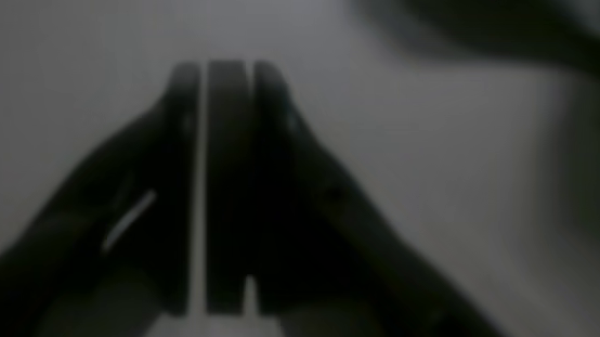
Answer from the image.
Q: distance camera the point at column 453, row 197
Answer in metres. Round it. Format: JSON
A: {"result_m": 0.18}
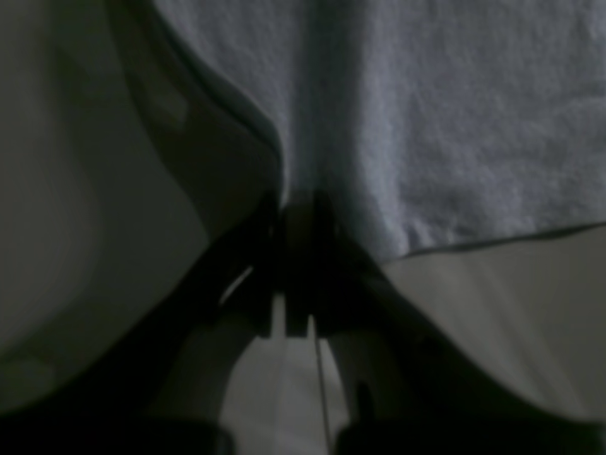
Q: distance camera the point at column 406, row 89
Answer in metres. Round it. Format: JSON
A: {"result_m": 0.13}
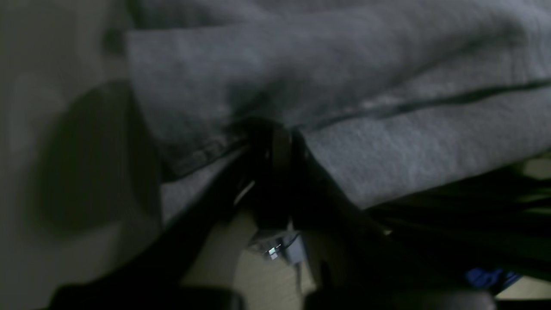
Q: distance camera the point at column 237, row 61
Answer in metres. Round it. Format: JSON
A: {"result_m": 0.11}
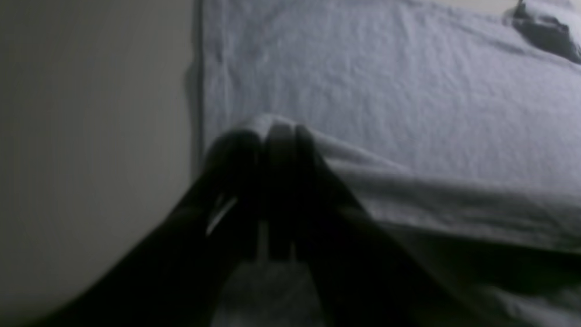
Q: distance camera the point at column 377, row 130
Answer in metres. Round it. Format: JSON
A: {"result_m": 0.28}
